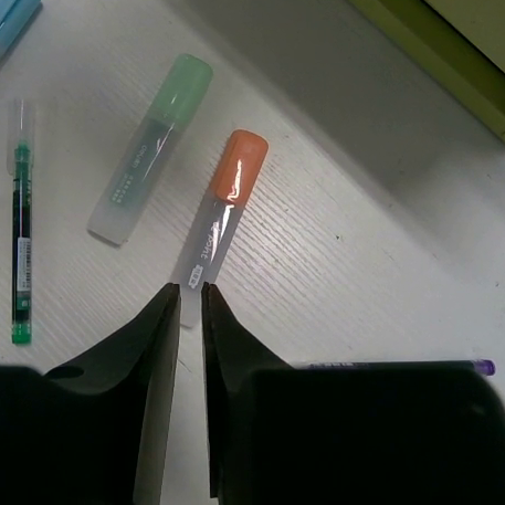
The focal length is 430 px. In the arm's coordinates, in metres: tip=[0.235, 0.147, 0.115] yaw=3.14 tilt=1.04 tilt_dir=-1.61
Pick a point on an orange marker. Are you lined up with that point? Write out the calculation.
Orange marker: at (202, 255)
Where the gripper would land if lowered vertically: (187, 301)
Error right in the picture ~ 0.008 m
Error up in the picture ~ 0.025 m
Picture right, in the arm's axes = (cos(yaw), sin(yaw)) = (cos(3.14), sin(3.14)) = (-1.000, 0.002)
Picture up, in the arm's axes = (-sin(yaw), cos(yaw)) = (-0.002, -1.000)
Move = error right * picture right + error up * picture up = 0.008 * (-1.000, 0.002) + 0.025 * (-0.002, -1.000) = (-0.008, -0.025) m
New position = tip + move = (0.235, 0.147) + (-0.008, -0.025) = (0.227, 0.122) m
Distance to move = sqrt((-0.008)**2 + (-0.025)**2) = 0.026 m
Lined up (within 0.02 m)? 0.026 >= 0.02, so no
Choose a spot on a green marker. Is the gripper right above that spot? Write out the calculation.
Green marker: at (23, 109)
Where the gripper would land if lowered vertically: (187, 301)
Error right in the picture ~ -0.099 m
Error up in the picture ~ 0.113 m
Picture right, in the arm's axes = (cos(yaw), sin(yaw)) = (cos(3.14), sin(3.14)) = (-1.000, 0.002)
Picture up, in the arm's axes = (-sin(yaw), cos(yaw)) = (-0.002, -1.000)
Move = error right * picture right + error up * picture up = -0.099 * (-1.000, 0.002) + 0.113 * (-0.002, -1.000) = (0.099, -0.113) m
New position = tip + move = (0.235, 0.147) + (0.099, -0.113) = (0.334, 0.034) m
Distance to move = sqrt(0.099**2 + (-0.113)**2) = 0.150 m
Lined up (within 0.02 m)? 0.150 >= 0.02, so no
